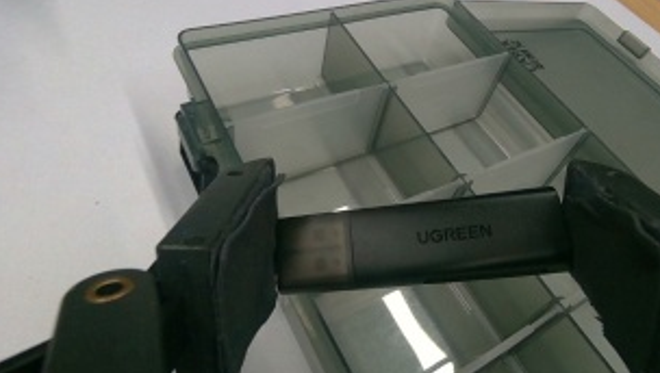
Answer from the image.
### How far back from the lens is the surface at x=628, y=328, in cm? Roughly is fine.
About 7cm.

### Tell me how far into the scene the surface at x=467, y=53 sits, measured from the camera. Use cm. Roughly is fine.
Estimated at 22cm.

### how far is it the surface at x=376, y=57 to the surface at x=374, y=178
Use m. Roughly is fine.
Around 0.06m.

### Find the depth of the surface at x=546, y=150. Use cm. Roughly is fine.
About 17cm from the camera.

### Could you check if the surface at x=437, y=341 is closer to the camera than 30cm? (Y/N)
Y

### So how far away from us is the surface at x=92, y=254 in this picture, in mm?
Somewhere near 168mm.

